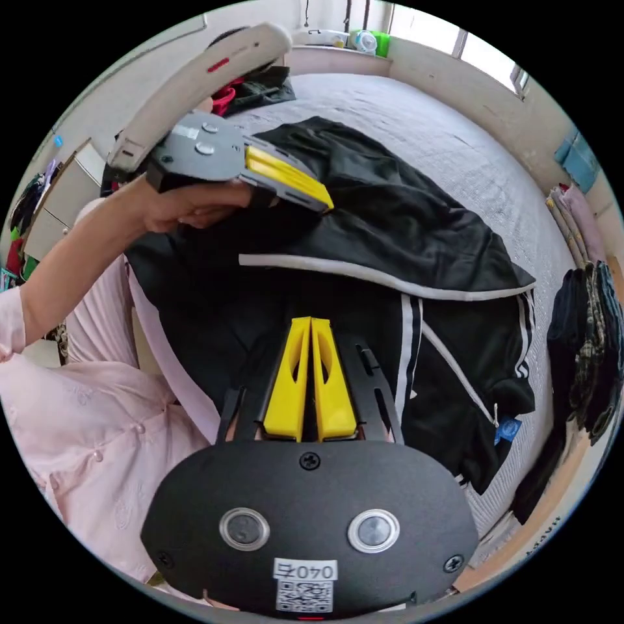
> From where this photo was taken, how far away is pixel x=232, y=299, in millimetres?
169 millimetres.
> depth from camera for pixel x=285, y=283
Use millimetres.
Depth: 169 millimetres.
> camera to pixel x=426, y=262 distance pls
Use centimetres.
Around 17.1 centimetres.
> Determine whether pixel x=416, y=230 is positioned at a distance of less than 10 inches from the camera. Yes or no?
yes
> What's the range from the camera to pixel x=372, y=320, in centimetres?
It's roughly 15.9 centimetres from the lens.
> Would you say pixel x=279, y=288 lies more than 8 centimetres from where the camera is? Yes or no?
yes
